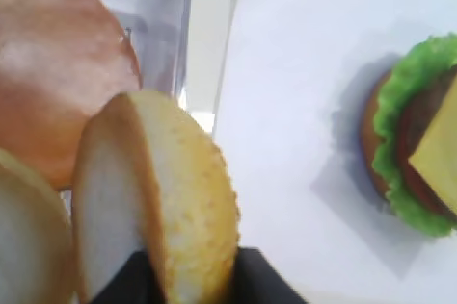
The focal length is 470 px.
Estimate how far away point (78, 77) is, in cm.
20.8
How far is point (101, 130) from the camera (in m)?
0.137
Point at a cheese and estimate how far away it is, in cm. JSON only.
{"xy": [455, 156], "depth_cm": 24.4}
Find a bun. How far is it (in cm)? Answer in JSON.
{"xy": [153, 190], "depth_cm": 10.5}
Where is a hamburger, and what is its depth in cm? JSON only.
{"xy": [430, 120], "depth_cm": 24.5}
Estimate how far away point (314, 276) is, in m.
0.269
